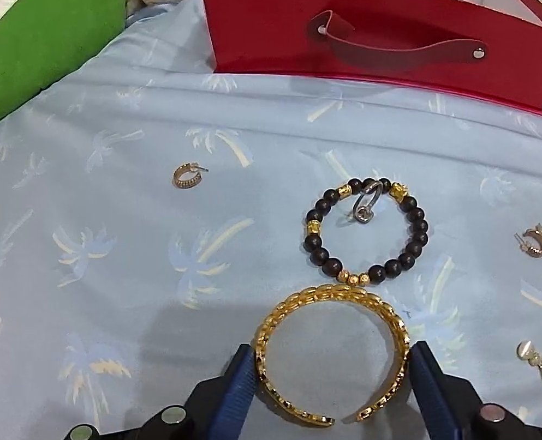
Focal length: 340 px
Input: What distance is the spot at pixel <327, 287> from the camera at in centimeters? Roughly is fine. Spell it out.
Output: Fourteen centimetres
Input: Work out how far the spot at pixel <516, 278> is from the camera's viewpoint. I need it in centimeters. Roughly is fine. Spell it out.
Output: Thirteen centimetres
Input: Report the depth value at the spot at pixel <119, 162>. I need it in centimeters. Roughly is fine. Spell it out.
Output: Twenty-one centimetres
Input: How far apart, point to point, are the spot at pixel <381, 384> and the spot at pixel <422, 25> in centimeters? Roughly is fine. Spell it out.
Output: Twenty-five centimetres
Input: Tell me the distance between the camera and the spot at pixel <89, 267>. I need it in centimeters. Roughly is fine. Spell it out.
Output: Sixteen centimetres
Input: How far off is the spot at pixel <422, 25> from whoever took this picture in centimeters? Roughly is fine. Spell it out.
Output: Twenty-one centimetres
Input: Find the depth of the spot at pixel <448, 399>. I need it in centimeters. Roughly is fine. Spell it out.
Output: Seven centimetres
